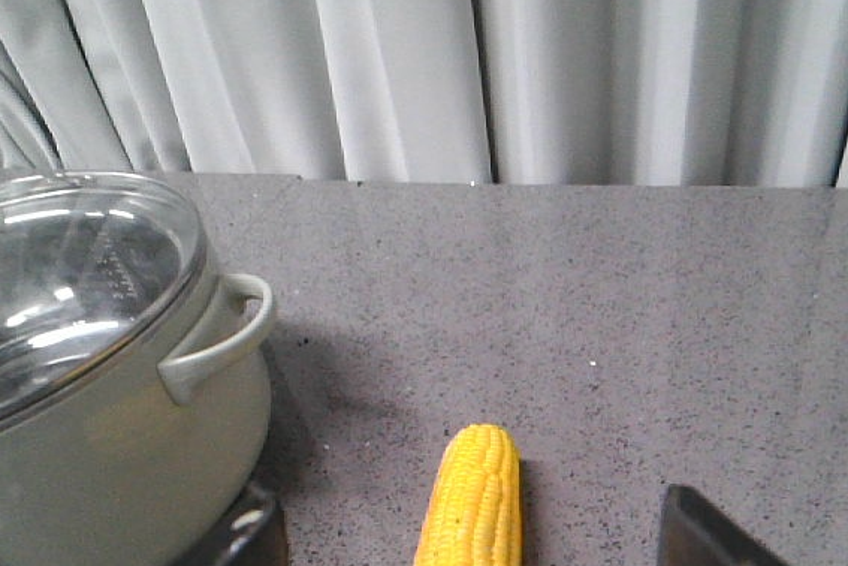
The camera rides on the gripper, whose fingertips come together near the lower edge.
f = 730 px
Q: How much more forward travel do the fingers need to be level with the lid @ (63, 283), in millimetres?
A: around 347 mm
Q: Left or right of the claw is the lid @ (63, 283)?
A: left
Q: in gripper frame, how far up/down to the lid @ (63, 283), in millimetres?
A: down: 58 mm
